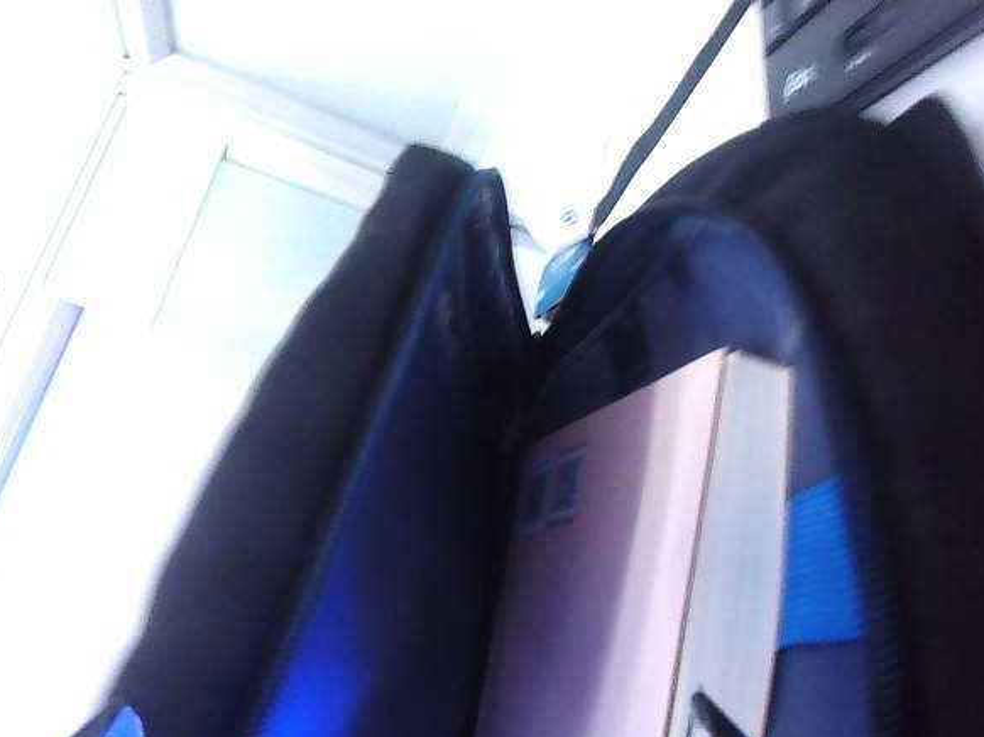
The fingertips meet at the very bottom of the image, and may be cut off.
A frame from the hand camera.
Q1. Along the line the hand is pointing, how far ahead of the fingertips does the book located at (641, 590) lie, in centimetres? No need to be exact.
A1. 10 cm

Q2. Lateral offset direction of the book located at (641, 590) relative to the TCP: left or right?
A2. right

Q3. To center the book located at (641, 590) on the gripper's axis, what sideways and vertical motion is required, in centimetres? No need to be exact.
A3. 5 cm to the right and 8 cm down

